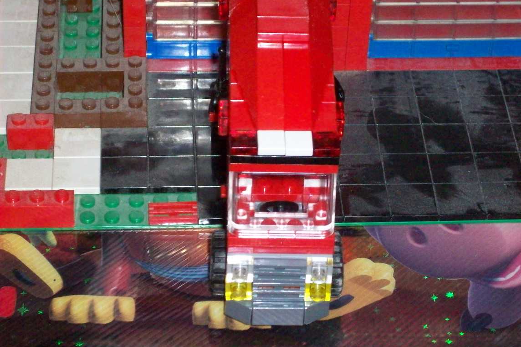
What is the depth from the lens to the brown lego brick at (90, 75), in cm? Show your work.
Opposite edges: (55, 75), (124, 75)
True span across the line of sight ≈ 2.4 cm
Apparent span = 124 - 55 = 69 px
Focal length ≈ 1860 px
Depth = focal length * true span / apparent span = 1860 * 2.4 / 69 = 64.7 cm
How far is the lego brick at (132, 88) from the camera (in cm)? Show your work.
Opposite edges: (124, 57), (125, 127)
True span across the line of sight ≈ 2.5 cm
Apparent span = sqrt((125 - 124)^2 + (127 - 57)^2) = 70 px
Depth = focal length * true span / apparent span = 1860 * 2.5 / 70 = 66.4 cm
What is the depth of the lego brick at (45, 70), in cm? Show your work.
Opposite edges: (48, 29), (42, 112)
True span across the line of sight ≈ 3.0 cm
Apparent span = sqrt((48 - 42)^2 + (112 - 29)^2) = 83 px
Depth = focal length * true span / apparent span = 1860 * 3.0 / 83 = 67.2 cm
